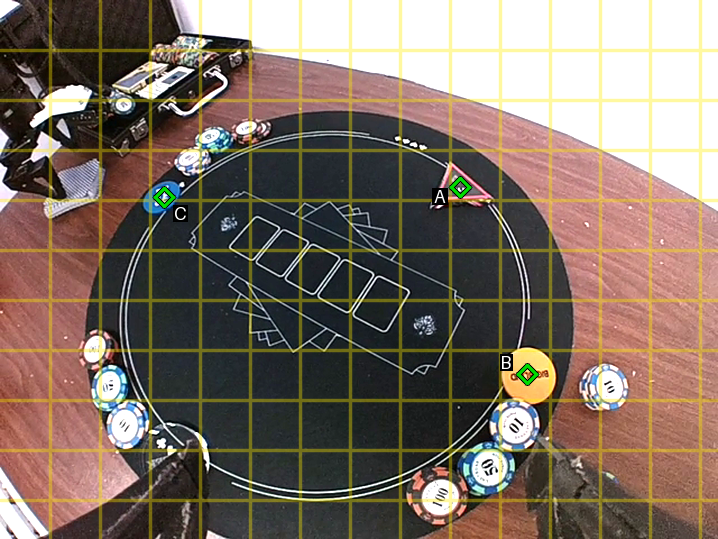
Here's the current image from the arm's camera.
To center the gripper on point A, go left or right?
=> right
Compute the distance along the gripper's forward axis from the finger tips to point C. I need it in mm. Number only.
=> 331
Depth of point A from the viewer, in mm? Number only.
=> 383
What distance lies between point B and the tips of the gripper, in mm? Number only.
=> 235
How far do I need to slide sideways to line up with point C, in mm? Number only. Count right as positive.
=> -235
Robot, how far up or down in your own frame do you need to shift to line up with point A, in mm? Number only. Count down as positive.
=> -8
